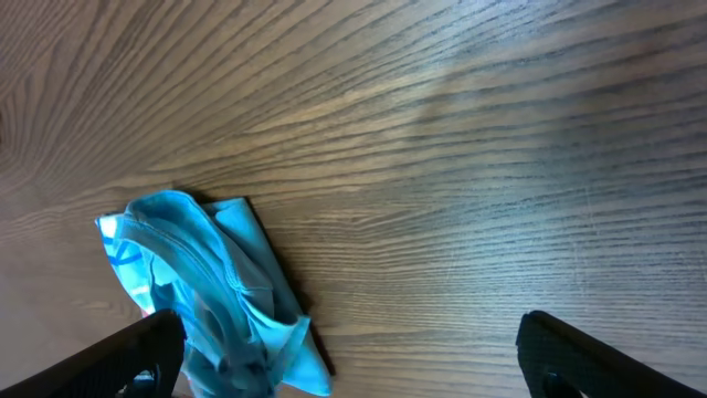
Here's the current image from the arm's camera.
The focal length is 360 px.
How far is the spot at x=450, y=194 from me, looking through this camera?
~0.189 m
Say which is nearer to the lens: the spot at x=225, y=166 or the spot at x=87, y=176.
The spot at x=225, y=166
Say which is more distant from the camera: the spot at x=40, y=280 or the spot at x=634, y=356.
The spot at x=40, y=280
